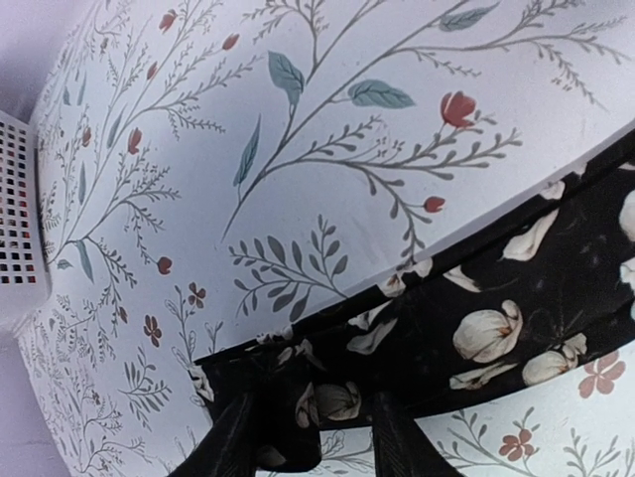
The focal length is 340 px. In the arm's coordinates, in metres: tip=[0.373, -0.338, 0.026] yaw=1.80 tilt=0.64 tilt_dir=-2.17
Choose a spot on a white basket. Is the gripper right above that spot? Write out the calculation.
White basket: pixel (25, 283)
Spot straight below the gripper: (315, 405)
Error right in the image ≈ -0.272 m
Error up in the image ≈ 0.012 m
Image right, in the arm's axes = (cos(yaw), sin(yaw)) = (cos(1.80), sin(1.80)) = (-0.227, 0.974)
Image up, in the arm's axes = (-sin(yaw), cos(yaw)) = (-0.974, -0.227)
Move = error right · image right + error up · image up = -0.272 · (-0.227, 0.974) + 0.012 · (-0.974, -0.227) = (0.050, -0.268) m
Goal = tip + move = (0.373, -0.338) + (0.050, -0.268) = (0.423, -0.606) m
Length of the move = √(0.050² + (-0.268)²) = 0.273 m
Lined up (within 0.02 m)? 0.273 ≥ 0.02, so no
